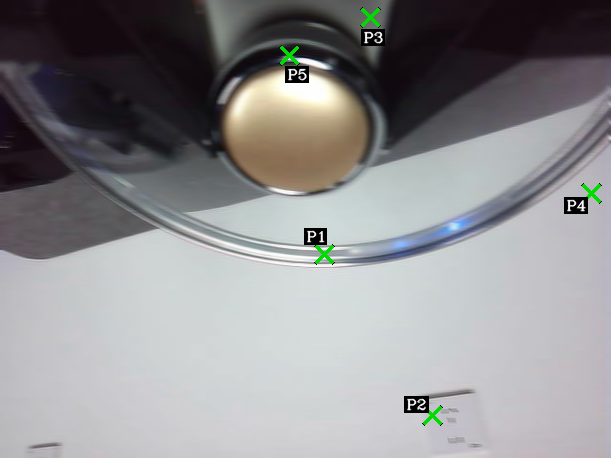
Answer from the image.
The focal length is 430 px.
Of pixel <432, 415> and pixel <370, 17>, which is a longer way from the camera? pixel <432, 415>
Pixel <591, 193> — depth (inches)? 31.6 in
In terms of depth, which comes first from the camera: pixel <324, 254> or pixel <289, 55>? pixel <289, 55>
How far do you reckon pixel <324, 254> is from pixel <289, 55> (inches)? 5.4 in
